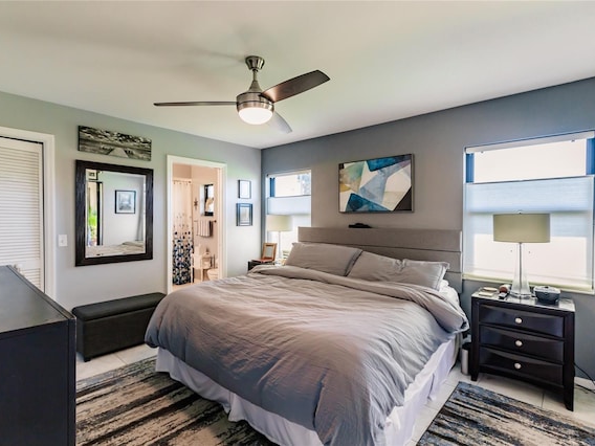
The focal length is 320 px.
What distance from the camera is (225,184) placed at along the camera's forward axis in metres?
4.78

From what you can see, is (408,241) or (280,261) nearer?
(408,241)

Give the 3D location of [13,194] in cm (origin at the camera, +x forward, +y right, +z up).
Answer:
(306, -275, 28)

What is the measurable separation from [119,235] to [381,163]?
3.23 metres

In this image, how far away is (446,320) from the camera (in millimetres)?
2351

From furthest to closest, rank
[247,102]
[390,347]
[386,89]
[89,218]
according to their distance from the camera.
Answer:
[89,218] → [386,89] → [247,102] → [390,347]

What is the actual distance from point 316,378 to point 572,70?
296 cm

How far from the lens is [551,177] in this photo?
2.84 meters

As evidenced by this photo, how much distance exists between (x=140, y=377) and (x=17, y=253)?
175cm

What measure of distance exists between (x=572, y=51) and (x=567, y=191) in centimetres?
113

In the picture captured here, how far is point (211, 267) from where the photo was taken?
6214mm

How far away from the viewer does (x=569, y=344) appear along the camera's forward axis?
93.9 inches

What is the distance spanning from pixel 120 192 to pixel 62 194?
1.89 feet

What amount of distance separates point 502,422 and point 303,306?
154 centimetres

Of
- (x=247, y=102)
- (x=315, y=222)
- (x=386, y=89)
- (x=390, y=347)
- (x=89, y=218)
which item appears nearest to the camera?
(x=390, y=347)

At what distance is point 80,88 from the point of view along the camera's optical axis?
2836 mm

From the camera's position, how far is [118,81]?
2.69m

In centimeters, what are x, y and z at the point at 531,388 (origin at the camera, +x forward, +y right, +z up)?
(263, 191, -136)

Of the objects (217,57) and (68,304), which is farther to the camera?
(68,304)

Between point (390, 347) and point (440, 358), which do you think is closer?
point (390, 347)

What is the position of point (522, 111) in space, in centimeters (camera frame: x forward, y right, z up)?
(293, 205, 102)

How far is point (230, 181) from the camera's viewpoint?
488cm

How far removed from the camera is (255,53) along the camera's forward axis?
2230 millimetres
